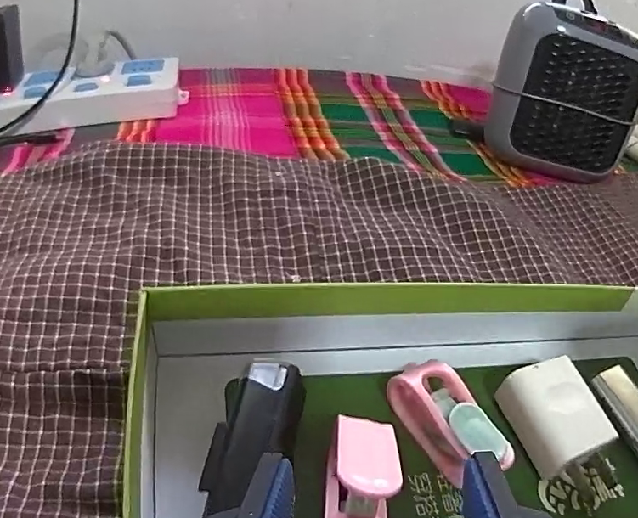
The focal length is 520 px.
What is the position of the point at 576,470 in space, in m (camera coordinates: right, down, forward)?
(0.094, 0.076, 0.164)

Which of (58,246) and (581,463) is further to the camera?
(58,246)

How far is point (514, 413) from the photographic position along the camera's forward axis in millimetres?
173

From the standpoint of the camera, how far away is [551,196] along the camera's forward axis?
0.32 meters

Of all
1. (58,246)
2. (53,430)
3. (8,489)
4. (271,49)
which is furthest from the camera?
(271,49)

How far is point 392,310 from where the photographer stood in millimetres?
187

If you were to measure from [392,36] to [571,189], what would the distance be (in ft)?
0.89

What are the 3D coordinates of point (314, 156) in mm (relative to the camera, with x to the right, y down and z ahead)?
(-4, -69, 346)

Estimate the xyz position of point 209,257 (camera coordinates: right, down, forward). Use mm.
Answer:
(-50, -1, 235)

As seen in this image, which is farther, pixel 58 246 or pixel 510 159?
pixel 510 159

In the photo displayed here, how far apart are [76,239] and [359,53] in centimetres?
37.6

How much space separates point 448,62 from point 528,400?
44.0 centimetres

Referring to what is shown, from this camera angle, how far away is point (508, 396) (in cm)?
17.6

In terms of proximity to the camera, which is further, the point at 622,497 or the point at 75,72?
the point at 75,72

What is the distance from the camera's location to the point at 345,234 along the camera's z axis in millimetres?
256

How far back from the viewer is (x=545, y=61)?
0.32 metres

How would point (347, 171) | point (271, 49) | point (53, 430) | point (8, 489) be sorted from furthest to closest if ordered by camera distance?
1. point (271, 49)
2. point (347, 171)
3. point (53, 430)
4. point (8, 489)

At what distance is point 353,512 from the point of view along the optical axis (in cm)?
12.9

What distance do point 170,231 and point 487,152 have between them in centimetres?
26.5

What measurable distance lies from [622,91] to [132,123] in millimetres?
356

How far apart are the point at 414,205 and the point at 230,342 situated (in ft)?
0.45

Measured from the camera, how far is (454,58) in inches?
20.26

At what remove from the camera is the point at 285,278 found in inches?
9.23
